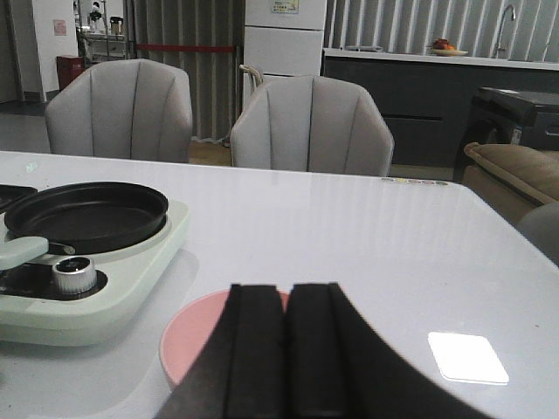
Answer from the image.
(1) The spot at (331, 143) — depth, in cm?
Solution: Roughly 126.3 cm from the viewpoint.
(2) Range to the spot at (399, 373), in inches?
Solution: The camera is 3.0 in from the spot at (399, 373).
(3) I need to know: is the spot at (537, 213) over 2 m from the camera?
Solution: no
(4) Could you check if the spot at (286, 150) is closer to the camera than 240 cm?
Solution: yes
